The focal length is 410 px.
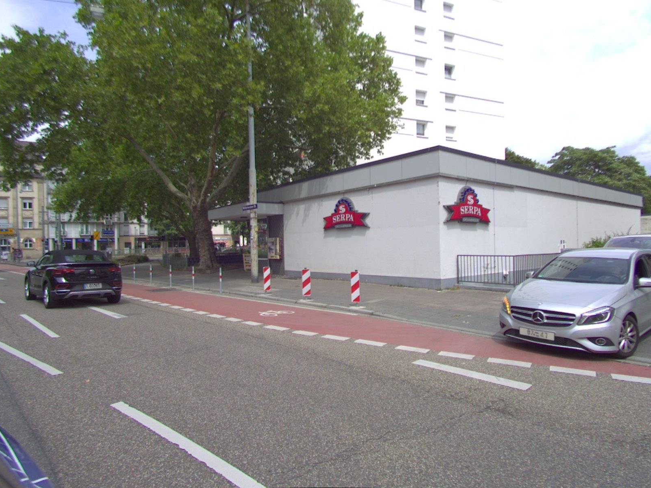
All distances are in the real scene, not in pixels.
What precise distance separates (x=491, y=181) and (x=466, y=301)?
6.23 metres

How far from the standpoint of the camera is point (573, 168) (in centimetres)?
6118

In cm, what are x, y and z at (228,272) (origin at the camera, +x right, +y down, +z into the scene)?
(-530, 151, 2227)

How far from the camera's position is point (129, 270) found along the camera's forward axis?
10.5 meters

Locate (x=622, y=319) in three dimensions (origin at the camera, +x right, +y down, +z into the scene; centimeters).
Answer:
(409, 101, 556)

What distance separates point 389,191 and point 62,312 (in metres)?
10.2

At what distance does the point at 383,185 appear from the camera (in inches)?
577

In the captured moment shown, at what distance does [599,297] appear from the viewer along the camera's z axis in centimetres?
575

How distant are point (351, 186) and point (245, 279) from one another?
20.1 ft

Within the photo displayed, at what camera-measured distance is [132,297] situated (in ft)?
35.9

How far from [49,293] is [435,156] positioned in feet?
38.3

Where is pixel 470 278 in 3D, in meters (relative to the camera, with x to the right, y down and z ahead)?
(4.87, 1.14, 13.58)

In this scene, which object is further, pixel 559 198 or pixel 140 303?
pixel 559 198

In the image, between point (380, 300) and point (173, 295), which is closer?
point (380, 300)

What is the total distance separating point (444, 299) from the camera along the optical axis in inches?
416

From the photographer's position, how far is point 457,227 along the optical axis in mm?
13324

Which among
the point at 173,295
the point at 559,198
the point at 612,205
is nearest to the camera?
the point at 173,295

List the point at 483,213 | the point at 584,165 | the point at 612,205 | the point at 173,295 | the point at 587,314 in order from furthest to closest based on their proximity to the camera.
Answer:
1. the point at 584,165
2. the point at 612,205
3. the point at 483,213
4. the point at 173,295
5. the point at 587,314

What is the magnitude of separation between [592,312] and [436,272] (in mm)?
7209

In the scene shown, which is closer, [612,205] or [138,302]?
[138,302]

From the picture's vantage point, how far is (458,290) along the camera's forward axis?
12.0 metres

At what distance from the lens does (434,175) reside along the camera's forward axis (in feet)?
42.2

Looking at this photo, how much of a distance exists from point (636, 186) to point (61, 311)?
2924 inches
